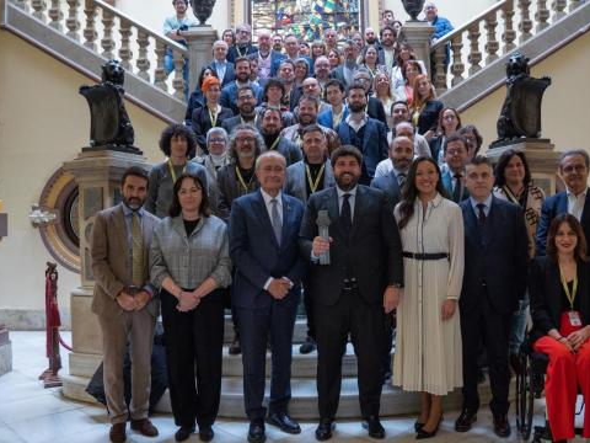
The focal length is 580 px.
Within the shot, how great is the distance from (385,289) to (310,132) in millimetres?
1381

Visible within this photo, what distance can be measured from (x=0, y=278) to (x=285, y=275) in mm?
6464

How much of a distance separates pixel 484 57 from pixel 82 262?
6.94 m

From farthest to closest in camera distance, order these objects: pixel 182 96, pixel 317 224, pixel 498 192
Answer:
pixel 182 96
pixel 498 192
pixel 317 224

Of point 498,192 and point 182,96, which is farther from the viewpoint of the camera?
point 182,96

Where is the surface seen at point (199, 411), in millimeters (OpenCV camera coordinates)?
(-618, 1234, 3763)

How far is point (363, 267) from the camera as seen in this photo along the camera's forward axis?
3605 mm

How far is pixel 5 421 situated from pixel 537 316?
3.77m

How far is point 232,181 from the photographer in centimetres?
451

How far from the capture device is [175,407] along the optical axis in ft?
12.3

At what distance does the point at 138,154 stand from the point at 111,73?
732mm

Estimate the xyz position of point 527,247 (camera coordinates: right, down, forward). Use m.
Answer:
(1.53, 0.17, 3.74)

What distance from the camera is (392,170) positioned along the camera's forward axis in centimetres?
439

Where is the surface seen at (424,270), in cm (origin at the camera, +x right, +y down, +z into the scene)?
(82, 31, 364)

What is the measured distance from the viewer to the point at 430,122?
6.10m

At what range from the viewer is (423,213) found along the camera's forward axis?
369 cm

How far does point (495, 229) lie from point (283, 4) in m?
11.4

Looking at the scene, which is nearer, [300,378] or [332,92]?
[300,378]

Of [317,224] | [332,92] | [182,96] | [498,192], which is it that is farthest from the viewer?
[182,96]

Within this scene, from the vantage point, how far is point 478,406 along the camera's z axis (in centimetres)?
387

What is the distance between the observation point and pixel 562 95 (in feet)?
26.5

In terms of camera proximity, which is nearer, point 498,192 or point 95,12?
point 498,192

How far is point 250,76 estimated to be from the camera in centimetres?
689
